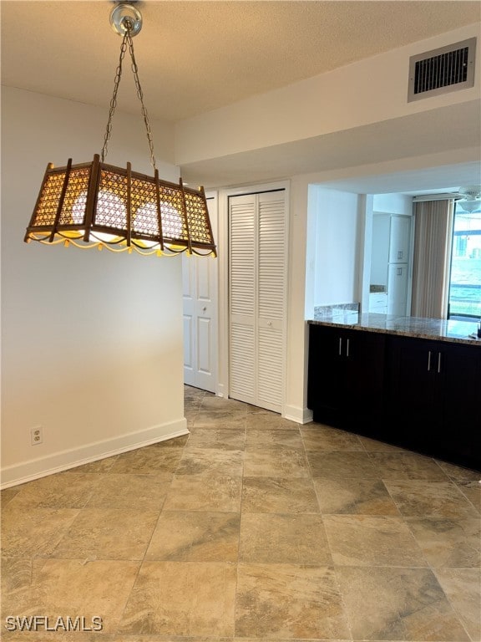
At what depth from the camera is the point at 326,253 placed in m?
4.25

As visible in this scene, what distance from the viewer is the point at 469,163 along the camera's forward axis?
9.95 ft

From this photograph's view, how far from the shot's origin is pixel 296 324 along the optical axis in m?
4.17

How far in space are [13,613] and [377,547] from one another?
68.6 inches

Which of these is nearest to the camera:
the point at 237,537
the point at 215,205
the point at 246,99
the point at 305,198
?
the point at 237,537

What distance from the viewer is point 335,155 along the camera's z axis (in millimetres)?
3166

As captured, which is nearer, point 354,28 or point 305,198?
point 354,28

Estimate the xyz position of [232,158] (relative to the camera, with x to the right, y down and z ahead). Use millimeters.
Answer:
(-58, -1188, 3326)

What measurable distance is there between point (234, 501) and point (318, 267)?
225 cm

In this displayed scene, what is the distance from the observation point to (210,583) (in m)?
2.11

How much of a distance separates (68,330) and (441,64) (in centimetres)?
271

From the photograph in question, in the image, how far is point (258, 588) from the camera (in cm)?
208

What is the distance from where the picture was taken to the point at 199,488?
9.82 ft

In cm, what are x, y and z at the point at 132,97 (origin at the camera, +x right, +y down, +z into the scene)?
(-71, -147, 299)

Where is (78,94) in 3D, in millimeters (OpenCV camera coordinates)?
(-1045, -1466, 2941)

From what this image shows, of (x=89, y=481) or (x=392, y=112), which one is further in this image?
(x=89, y=481)

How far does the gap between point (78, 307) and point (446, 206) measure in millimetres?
5148

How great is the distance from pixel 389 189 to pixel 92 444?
3.43 m

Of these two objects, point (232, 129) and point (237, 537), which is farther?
point (232, 129)

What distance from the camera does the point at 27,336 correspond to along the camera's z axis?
2998 millimetres

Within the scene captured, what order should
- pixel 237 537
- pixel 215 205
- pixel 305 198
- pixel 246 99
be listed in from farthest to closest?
1. pixel 215 205
2. pixel 305 198
3. pixel 246 99
4. pixel 237 537

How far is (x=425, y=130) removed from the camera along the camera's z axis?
2543 mm

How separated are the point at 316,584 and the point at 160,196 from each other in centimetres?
187
